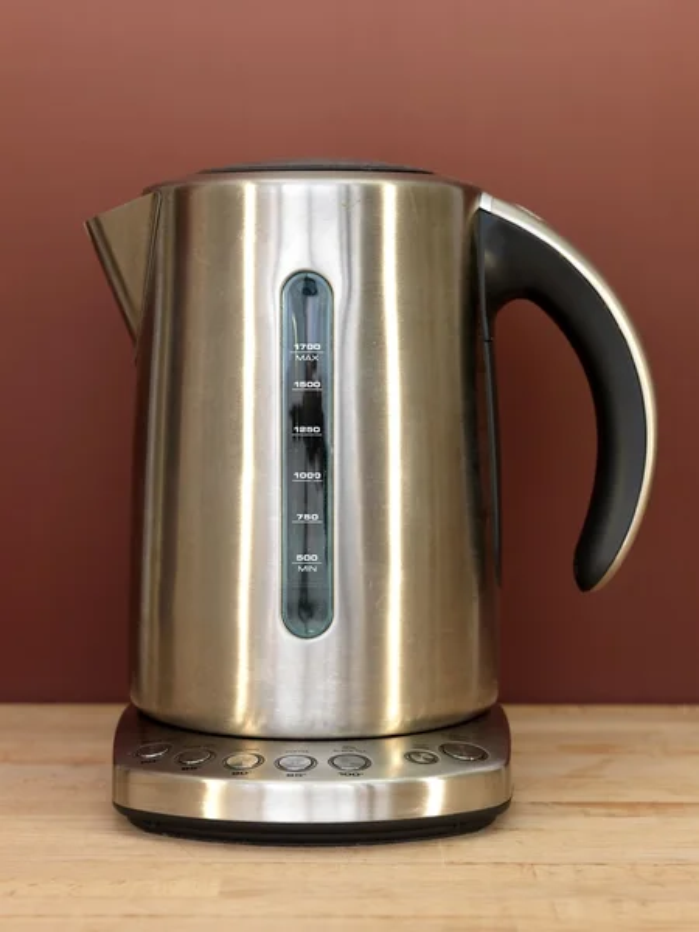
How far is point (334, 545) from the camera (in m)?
0.696
